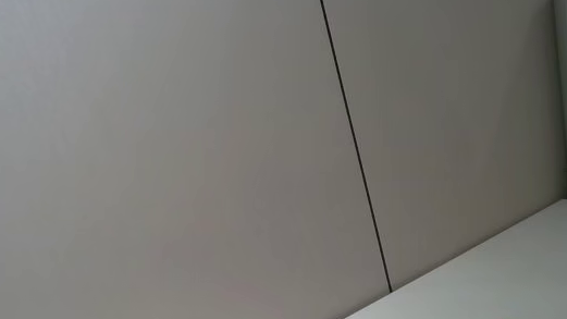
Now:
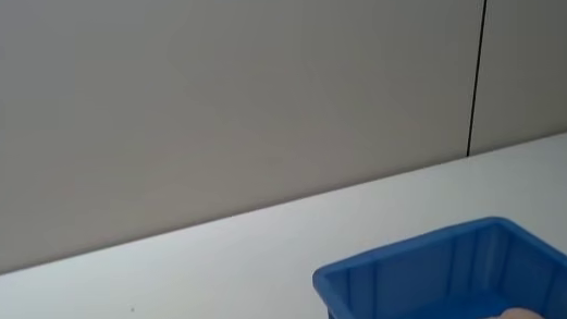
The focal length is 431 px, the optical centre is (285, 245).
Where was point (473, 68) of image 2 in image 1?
[370, 215]
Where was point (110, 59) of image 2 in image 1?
[6, 296]
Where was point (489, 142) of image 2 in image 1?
[405, 273]
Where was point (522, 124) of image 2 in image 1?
[432, 250]
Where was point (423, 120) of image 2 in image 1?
[338, 271]
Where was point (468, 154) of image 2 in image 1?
[391, 289]
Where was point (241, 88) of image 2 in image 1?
[148, 289]
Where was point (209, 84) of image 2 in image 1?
[114, 294]
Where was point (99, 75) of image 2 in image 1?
out of view
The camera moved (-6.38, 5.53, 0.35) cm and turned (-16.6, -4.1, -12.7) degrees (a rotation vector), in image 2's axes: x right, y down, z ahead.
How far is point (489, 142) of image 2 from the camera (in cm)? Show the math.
Same point in image 1: (405, 273)
Lens distortion: small
Without the rotation = (405, 273) rotated by (16.6, 4.1, 12.7) degrees = (446, 177)
Parallax in x = 446 - 489 = -43 px
Pixels from centre = 446 - 285 = 161 px
Depth = (focal length × move right - pixels from centre × move ahead) / parallax = (431 × (-6.38) - 161 × 0.35) / (-43) = (-2749.78 - 56.35) / (-43) = -2806.13 / (-43) = 65.3 cm
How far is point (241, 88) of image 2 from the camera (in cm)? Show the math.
Same point in image 1: (148, 289)
Lens distortion: small
Without the rotation = (148, 289) rotated by (16.6, 4.1, 12.7) degrees = (186, 136)
Parallax in x = 186 - 241 = -55 px
Pixels from centre = 186 - 285 = -99 px
Depth = (focal length × move right - pixels from centre × move ahead) / parallax = (431 × (-6.38) - (-99) × 0.35) / (-55) = (-2749.78 - (-34.65)) / (-55) = -2715.13 / (-55) = 49.4 cm
